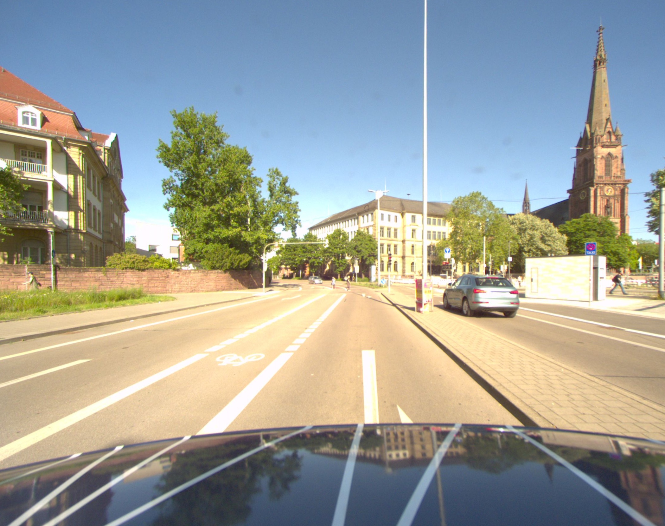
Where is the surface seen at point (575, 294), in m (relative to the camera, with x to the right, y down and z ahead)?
(14.93, 1.89, 16.12)

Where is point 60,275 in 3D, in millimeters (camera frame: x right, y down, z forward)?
(-18965, 999, 22485)

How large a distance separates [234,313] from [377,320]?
7577 millimetres

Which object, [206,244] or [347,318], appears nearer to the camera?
[347,318]

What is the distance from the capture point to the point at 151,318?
1358 centimetres

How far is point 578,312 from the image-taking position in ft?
39.3

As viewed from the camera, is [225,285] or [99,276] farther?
[225,285]

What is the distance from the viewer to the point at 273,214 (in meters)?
36.2

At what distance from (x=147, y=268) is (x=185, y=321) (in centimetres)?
1680

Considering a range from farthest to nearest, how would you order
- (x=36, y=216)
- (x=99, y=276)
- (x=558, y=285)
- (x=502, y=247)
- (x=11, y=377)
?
1. (x=502, y=247)
2. (x=36, y=216)
3. (x=99, y=276)
4. (x=558, y=285)
5. (x=11, y=377)

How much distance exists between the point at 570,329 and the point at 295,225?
3201 centimetres

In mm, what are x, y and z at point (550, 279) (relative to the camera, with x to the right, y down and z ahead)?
(14269, 1088, 17385)

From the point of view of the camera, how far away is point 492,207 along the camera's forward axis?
60.9 meters

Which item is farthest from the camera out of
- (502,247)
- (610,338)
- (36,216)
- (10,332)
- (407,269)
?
(407,269)

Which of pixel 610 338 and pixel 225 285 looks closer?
pixel 610 338

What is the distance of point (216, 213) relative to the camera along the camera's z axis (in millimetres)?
32893

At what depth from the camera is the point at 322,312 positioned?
13.5 metres

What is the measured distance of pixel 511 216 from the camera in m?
64.7

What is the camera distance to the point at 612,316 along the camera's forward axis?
10584 mm

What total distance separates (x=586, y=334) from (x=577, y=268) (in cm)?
1142

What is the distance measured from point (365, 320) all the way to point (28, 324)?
12.1 m

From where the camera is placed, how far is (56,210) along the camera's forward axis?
3235cm

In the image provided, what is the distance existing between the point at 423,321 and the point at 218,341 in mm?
6248
